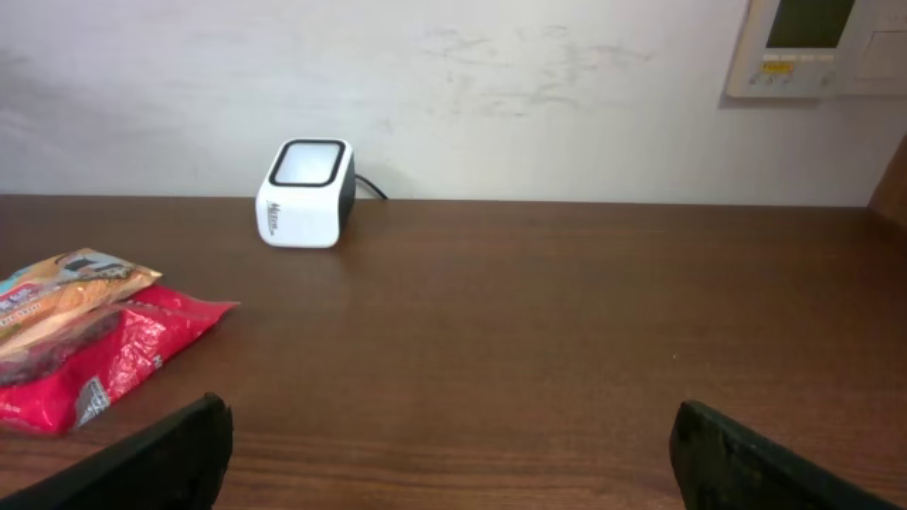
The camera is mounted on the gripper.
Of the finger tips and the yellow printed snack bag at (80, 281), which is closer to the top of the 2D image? The yellow printed snack bag at (80, 281) is closer to the top edge than the finger tips.
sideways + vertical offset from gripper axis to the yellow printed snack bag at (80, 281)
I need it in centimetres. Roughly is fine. Aligning the claw with the yellow printed snack bag at (80, 281) in the gripper's frame takes 30 cm to the left and 10 cm down.
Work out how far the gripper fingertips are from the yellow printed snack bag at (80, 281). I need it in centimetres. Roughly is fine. The separation between the fingertips and the yellow printed snack bag measures 40 cm.
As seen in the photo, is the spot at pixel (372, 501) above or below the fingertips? In the photo, the spot at pixel (372, 501) is below the fingertips.
